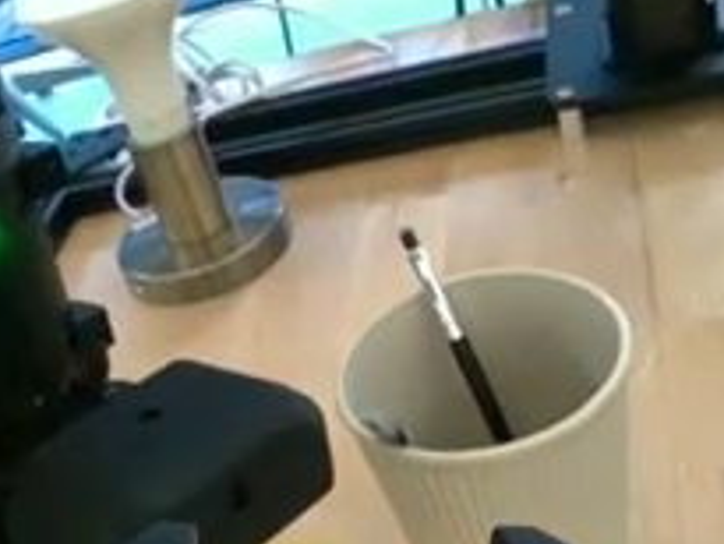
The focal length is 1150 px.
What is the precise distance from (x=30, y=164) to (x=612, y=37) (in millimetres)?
456

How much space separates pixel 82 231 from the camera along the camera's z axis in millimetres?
705

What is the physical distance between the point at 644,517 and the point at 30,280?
24.6 cm

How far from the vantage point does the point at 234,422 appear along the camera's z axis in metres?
0.231

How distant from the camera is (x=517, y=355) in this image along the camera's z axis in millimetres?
364

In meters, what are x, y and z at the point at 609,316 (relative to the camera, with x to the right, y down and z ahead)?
(0.068, 0.013, 0.330)

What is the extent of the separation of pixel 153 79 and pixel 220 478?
15.06 inches

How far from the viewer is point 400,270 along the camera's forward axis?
0.577m

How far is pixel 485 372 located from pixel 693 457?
10.4 cm

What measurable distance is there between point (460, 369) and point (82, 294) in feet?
1.105

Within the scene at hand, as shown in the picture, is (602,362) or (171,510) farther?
(602,362)

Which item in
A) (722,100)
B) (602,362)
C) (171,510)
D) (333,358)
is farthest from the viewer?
(722,100)

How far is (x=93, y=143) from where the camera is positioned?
2.479ft

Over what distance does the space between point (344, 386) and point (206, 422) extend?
0.102 meters

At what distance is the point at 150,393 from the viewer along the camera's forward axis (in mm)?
244

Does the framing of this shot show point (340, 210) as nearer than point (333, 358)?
No

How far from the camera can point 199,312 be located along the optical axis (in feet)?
1.948

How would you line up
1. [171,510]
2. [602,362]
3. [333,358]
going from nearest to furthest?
1. [171,510]
2. [602,362]
3. [333,358]

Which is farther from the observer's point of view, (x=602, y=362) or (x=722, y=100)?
(x=722, y=100)

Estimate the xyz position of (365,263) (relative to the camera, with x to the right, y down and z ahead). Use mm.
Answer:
(0, -3, 591)

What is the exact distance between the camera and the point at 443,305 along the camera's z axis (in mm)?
356

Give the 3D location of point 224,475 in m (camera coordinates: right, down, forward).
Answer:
(-0.027, 0.040, 0.218)

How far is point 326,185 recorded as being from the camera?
26.42 inches
